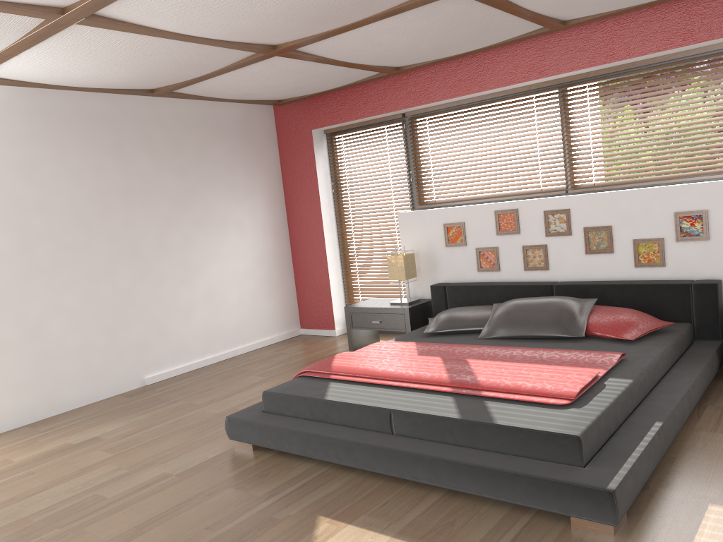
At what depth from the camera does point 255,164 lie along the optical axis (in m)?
6.31

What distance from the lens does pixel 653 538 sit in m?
2.26

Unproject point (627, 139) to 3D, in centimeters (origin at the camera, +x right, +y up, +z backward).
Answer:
(195, 96, -459)

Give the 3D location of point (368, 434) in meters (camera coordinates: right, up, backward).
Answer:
(0.04, -0.80, -3.07)

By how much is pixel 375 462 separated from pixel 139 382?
3017 millimetres

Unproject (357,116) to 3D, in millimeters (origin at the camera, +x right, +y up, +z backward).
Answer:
(-36, 1445, -5864)

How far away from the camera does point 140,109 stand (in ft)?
17.4

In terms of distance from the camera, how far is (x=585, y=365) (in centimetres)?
330

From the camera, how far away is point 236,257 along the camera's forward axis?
20.0 feet

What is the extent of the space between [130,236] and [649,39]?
4.20 m

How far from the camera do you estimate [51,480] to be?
343 centimetres

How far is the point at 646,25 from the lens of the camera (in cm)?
425

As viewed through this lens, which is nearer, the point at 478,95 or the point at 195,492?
the point at 195,492

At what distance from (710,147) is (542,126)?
1221 millimetres

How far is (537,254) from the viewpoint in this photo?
4864mm

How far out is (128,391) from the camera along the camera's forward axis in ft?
16.9

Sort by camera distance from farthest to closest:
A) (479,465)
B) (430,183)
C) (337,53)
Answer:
(430,183), (337,53), (479,465)

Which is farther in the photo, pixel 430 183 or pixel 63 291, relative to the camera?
pixel 430 183

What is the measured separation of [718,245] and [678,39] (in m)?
1.39

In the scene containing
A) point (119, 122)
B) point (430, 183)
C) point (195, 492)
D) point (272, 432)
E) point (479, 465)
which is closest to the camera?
point (479, 465)

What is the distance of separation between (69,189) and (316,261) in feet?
8.14

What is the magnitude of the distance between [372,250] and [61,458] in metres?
3.39

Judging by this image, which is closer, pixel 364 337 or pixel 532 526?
pixel 532 526
